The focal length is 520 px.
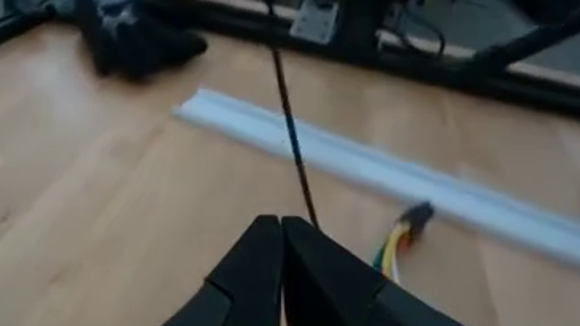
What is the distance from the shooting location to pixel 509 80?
64.0cm

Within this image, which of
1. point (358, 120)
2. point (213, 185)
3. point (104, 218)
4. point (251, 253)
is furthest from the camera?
point (358, 120)

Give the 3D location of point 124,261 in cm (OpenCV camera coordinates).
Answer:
(-9.8, 5.9, 29.9)

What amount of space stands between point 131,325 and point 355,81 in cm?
41.4

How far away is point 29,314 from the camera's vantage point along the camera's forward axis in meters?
0.25

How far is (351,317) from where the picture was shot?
6.7cm

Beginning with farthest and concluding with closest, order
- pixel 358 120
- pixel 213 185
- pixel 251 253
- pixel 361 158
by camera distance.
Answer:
1. pixel 358 120
2. pixel 361 158
3. pixel 213 185
4. pixel 251 253

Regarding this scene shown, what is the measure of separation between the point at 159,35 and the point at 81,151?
19.1 centimetres

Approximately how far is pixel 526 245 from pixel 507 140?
179 millimetres

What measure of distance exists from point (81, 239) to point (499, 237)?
0.30 m

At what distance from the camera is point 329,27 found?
67.0cm

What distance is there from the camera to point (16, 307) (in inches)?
10.01

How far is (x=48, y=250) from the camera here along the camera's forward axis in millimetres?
290

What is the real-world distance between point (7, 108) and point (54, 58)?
11.4 cm

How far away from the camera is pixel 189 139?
0.43 metres

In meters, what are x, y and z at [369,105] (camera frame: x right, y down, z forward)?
(0.082, -0.061, 0.554)

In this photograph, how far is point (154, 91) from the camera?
1.587ft

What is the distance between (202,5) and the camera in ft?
2.17

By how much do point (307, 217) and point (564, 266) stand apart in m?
0.19

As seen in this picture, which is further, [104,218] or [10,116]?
[10,116]

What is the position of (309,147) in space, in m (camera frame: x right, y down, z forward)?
(0.015, -0.014, 0.453)

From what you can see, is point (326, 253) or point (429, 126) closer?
point (326, 253)

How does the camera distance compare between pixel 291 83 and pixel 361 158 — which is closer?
pixel 361 158
